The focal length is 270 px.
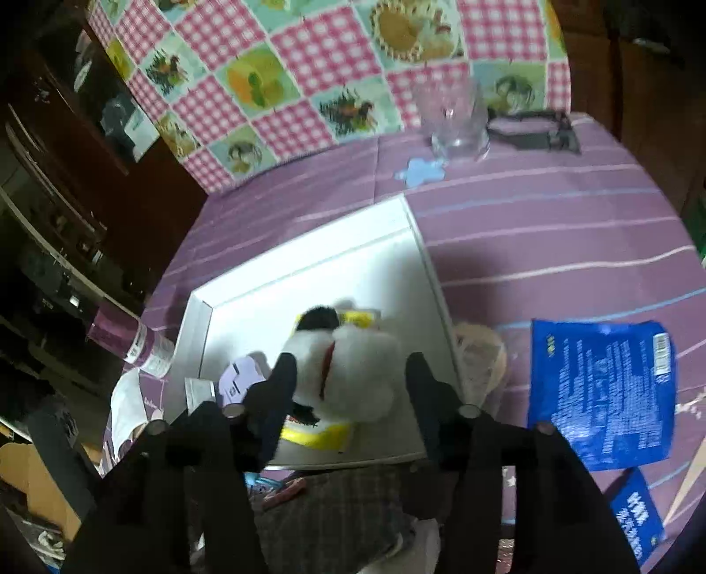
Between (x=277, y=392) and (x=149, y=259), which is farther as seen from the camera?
(x=149, y=259)

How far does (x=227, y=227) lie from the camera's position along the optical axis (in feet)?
1.48

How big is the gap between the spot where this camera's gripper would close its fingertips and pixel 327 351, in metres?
0.02

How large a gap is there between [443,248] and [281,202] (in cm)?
28.1

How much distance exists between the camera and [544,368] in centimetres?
13.3

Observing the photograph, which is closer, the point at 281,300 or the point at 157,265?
the point at 281,300

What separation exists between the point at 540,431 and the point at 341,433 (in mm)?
118

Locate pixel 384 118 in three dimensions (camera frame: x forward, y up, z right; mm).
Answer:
(373, 278, 57)

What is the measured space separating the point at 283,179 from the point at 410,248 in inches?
12.65

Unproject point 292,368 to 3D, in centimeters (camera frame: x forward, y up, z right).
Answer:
(11.0, -3.2, -2.4)

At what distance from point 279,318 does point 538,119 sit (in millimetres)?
443

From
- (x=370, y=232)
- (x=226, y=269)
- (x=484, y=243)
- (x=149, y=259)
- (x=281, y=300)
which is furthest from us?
(x=149, y=259)

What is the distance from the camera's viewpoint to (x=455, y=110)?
0.719ft

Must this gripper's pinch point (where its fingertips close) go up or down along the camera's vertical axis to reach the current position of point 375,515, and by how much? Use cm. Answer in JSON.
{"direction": "down", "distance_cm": 4.6}

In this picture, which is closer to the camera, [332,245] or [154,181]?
[332,245]

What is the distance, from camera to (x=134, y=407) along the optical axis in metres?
0.28

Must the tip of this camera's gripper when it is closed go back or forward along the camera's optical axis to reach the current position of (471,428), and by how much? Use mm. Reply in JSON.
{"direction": "back", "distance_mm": 61}

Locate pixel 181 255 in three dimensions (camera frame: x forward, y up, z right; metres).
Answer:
(0.499, 0.077, -0.363)

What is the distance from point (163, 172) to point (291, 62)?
0.47m

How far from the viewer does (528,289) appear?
0.550ft

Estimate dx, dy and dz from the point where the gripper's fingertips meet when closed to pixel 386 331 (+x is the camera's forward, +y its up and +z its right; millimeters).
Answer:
(70, 6, 26)

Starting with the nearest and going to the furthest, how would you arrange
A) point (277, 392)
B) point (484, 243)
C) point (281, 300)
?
1. point (277, 392)
2. point (484, 243)
3. point (281, 300)

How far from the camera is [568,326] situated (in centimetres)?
13.8

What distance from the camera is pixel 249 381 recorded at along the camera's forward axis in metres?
0.20

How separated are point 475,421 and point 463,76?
1.364ft

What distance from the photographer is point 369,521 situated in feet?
0.23

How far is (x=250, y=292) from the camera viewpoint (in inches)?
11.82
